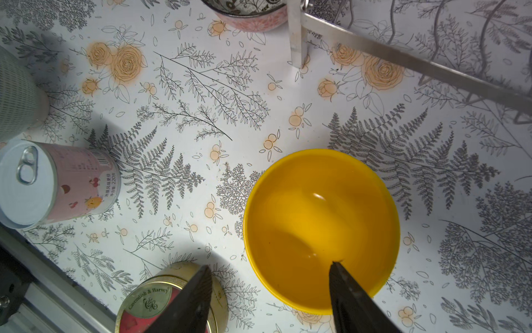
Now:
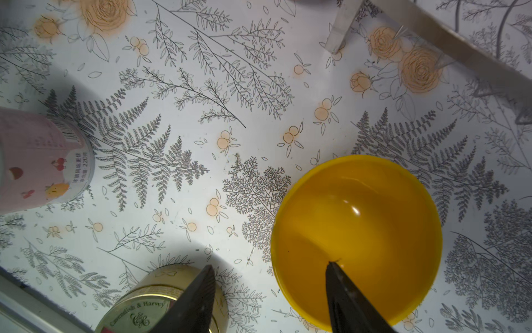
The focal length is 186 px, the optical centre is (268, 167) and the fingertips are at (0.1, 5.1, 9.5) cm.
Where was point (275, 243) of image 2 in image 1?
[252, 238]
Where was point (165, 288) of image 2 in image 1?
[171, 278]
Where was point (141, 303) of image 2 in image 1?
[151, 289]
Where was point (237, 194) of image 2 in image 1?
[228, 198]
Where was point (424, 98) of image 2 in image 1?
[391, 93]
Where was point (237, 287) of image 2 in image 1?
[234, 282]
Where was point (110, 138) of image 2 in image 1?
[131, 160]
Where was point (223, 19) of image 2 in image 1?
[209, 57]
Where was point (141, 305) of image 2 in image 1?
[151, 291]
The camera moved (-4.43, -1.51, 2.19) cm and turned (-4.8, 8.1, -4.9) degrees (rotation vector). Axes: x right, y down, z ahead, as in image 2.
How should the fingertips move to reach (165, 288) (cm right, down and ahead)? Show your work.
Same point in image 1: (171, 278)
Lens distortion: small
Without the rotation = (171, 278) rotated by (4.8, -8.1, 4.9) degrees = (131, 257)
Shift in x = 131 - 165 = -34 px
Pixels from centre = 131 - 268 = -137 px
Depth = (focal length * move right - pixels from centre * move ahead) / shift = (186 * (-4.43) - (-137) * 2.19) / (-34) = (-823.98 - (-300.03)) / (-34) = -523.95 / (-34) = 15.4 cm
Right of the camera ≈ -8.5 cm
Down from the camera ≈ 9.3 cm
From the fingertips = (right, down, depth) - fingertips = (-8.5, 9.3, 15.4) - (0.1, 5.1, 9.5) = (-8.6, 4.2, 5.9) cm
Between the fingers? no
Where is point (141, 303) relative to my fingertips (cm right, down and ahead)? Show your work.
Same point in image 1: (151, 289)
Lens distortion: small
Without the rotation = (151, 289) rotated by (4.8, -8.1, 4.9) degrees = (107, 268)
Shift in y = 268 - 303 = -35 px
Pixels from centre = 268 - 167 = 101 px
Depth = (focal length * move down - pixels from centre * move ahead) / shift = (186 * (-1.51) - 101 * 2.19) / (-35) = (-280.86 - 221.19) / (-35) = -502.05 / (-35) = 14.3 cm
Right of the camera ≈ -9.8 cm
Down from the camera ≈ 9.7 cm
From the fingertips = (right, down, depth) - fingertips = (-9.8, 9.7, 14.3) - (0.1, 5.1, 9.5) = (-9.9, 4.6, 4.8) cm
Between the fingers? no
